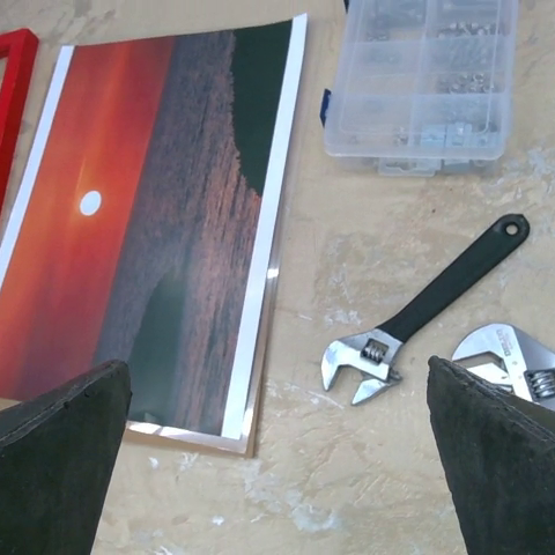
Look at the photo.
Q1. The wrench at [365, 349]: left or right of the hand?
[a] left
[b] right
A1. b

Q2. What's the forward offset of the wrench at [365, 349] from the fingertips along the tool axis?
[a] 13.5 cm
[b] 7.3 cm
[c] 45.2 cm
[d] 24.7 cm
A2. a

